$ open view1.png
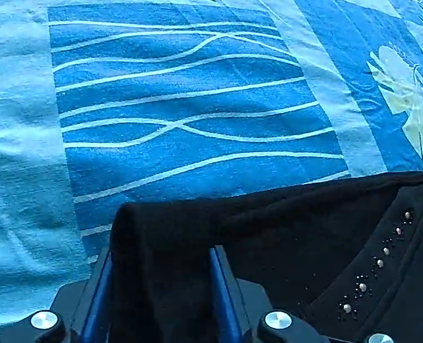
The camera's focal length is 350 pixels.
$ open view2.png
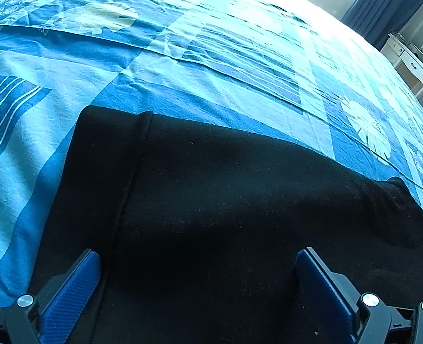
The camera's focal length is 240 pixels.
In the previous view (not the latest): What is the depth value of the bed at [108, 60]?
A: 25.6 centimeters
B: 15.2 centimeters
B
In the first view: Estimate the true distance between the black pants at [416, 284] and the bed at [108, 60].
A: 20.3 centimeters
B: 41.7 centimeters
A
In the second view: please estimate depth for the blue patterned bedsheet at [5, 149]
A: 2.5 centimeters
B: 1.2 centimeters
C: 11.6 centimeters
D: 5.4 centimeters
C
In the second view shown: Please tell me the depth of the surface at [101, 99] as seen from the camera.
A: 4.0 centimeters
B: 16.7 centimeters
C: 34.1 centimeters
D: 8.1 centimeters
B
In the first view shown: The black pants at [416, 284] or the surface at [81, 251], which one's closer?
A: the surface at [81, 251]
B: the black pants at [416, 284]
A
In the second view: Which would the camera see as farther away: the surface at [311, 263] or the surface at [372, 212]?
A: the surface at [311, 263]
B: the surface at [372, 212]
B
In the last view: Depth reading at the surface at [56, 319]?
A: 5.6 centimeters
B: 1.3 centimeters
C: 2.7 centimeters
A
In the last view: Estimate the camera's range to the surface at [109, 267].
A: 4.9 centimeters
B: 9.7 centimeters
B
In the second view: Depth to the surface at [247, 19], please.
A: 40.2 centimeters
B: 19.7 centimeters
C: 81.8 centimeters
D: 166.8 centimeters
A
